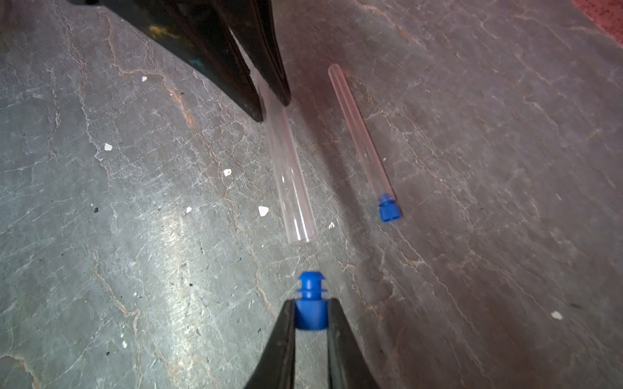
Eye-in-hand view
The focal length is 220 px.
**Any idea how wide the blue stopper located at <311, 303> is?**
Approximately 1.2 cm

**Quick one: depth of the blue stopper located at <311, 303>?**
Approximately 8.8 cm

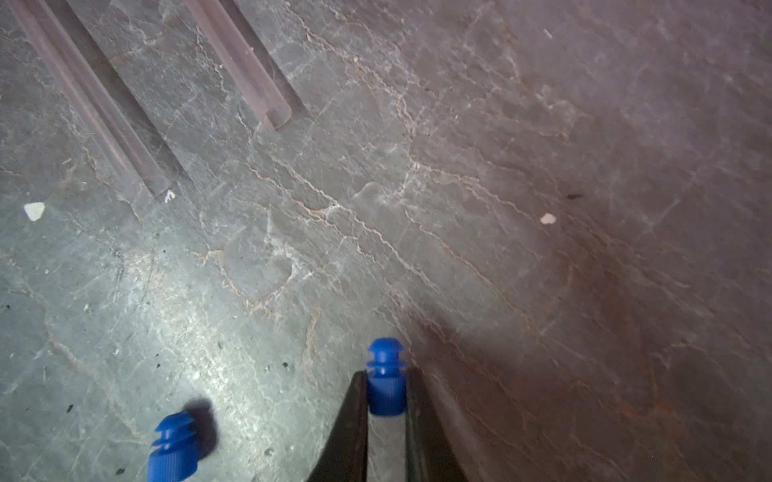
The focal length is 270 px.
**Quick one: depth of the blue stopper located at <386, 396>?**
Approximately 8.5 cm

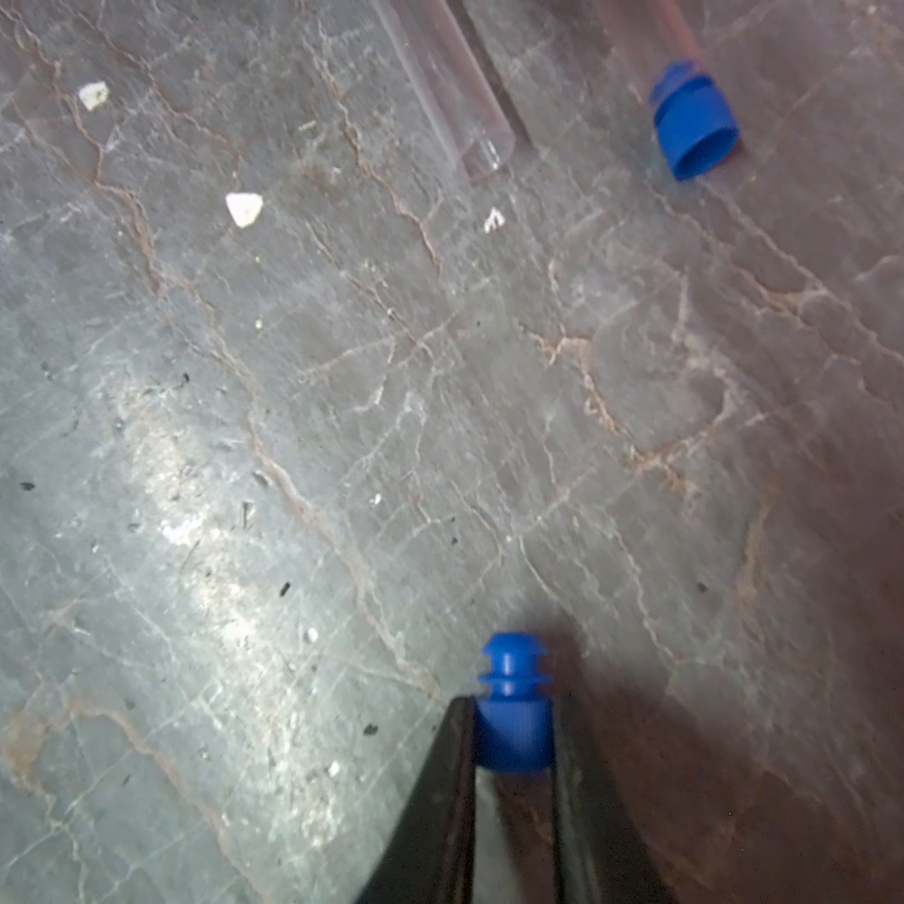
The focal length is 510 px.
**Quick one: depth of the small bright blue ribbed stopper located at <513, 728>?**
Approximately 8.7 cm

